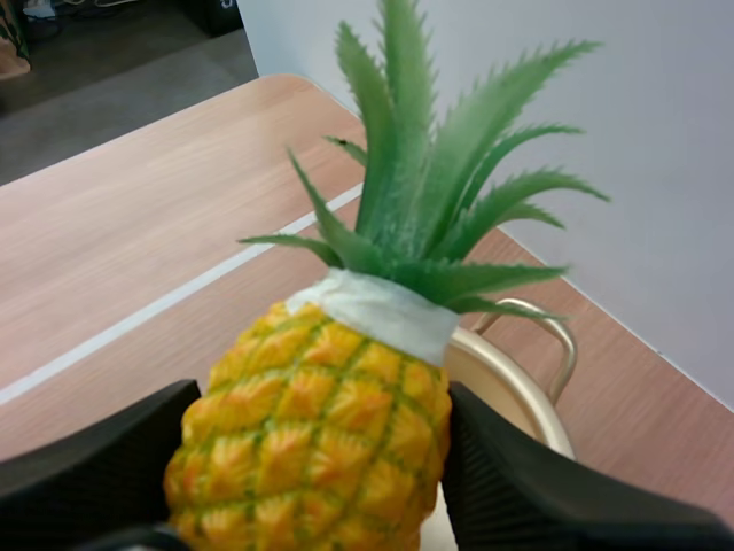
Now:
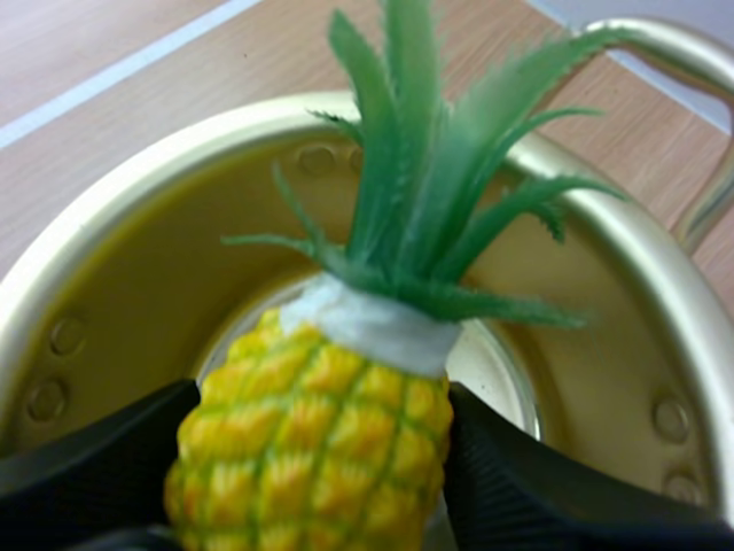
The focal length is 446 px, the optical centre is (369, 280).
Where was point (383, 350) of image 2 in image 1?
moved
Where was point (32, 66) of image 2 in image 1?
[192, 262]
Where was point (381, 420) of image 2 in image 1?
moved
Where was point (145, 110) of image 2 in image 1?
[261, 293]
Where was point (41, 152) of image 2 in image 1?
[200, 317]
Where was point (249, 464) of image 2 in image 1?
moved
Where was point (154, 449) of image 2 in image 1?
on the gripper
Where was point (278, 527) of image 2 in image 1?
moved
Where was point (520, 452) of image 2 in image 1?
on the gripper
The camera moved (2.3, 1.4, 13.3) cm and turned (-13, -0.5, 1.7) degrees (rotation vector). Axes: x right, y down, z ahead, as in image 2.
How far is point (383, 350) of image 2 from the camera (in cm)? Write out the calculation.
In image 1: it moved, so can't triangulate
Estimated depth ~ 8.4 cm
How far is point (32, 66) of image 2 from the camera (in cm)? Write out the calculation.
In image 1: (192, 262)
Lens distortion: small
With the camera's turn undone = (192, 262) rotated by (13, 0.5, -1.7) degrees = (188, 164)
Parallax in x = 188 - 32 = 156 px
Pixels from centre = 188 - 369 = -181 px
Depth = (focal length * move right - pixels from centre * move ahead) / parallax = (446 * 2.3 - (-181) * 13.3) / 156 = (1025.8 - (-2407.3)) / 156 = 3433.1 / 156 = 22.0 cm
